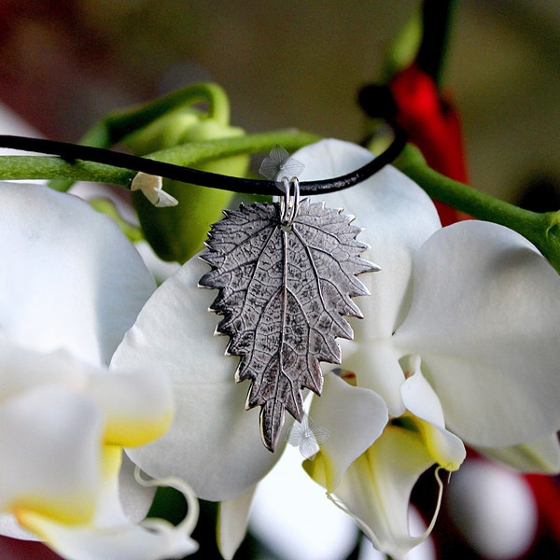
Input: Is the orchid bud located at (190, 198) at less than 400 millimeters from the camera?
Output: yes
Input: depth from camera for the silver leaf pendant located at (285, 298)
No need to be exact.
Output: 18 centimeters
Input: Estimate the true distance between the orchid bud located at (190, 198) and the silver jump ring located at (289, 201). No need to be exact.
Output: 3 centimeters
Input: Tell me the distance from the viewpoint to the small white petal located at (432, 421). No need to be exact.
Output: 17 centimeters
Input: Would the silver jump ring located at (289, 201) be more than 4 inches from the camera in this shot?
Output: yes
